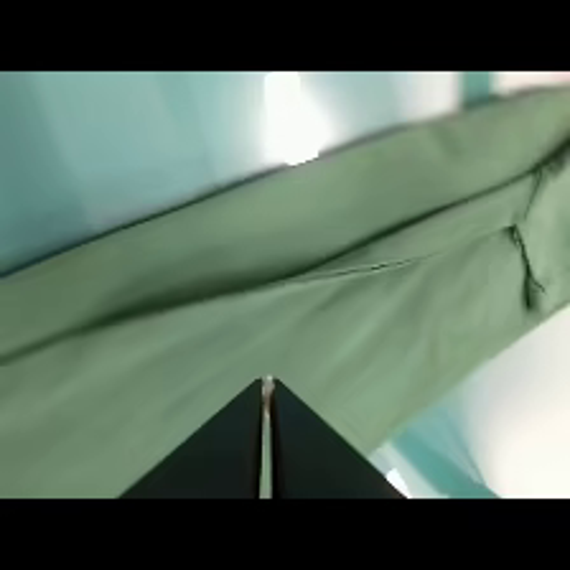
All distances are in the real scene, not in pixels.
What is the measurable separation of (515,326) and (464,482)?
116 millimetres

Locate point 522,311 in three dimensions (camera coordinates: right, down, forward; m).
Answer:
(0.187, 0.012, 0.444)

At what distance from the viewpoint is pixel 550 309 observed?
0.463m

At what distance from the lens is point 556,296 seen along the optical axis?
0.464m

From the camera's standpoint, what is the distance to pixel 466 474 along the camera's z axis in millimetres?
432

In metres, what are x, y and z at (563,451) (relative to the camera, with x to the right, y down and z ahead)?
(0.245, 0.129, 0.502)

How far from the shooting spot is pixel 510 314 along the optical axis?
432 mm

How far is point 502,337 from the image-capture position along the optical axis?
1.413 ft

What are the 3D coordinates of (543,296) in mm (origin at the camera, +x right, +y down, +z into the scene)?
(206, 1, 453)

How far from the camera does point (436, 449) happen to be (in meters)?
0.411

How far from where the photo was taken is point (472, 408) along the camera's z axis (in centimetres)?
42.8

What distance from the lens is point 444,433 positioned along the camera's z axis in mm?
414

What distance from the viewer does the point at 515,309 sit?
1.430 ft
